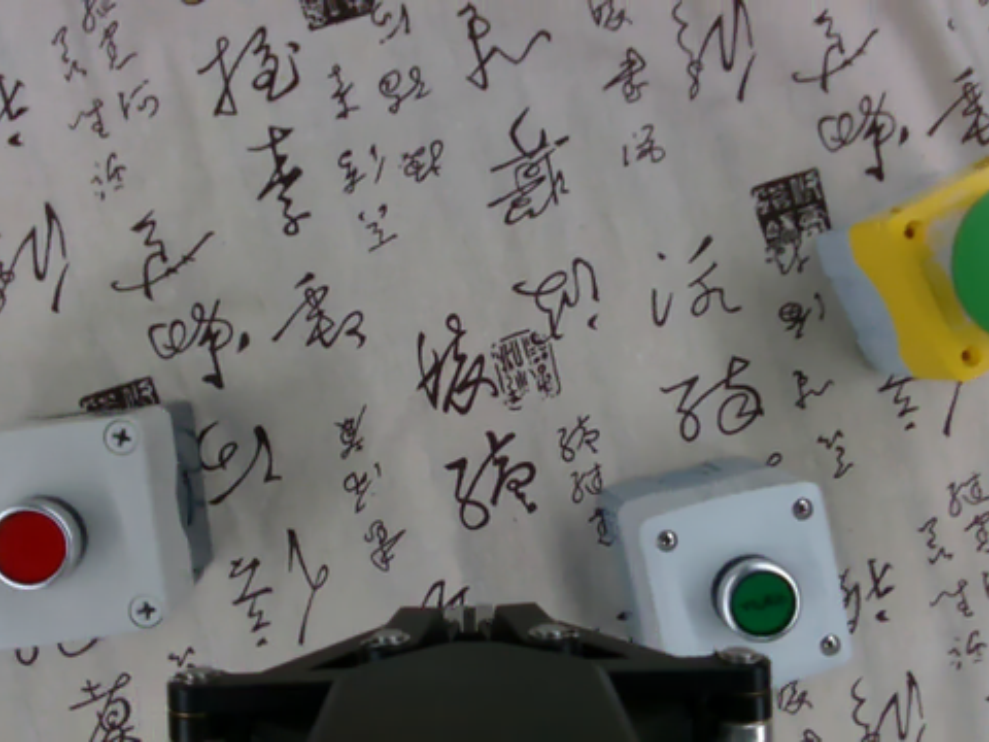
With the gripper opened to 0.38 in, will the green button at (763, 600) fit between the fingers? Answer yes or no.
No
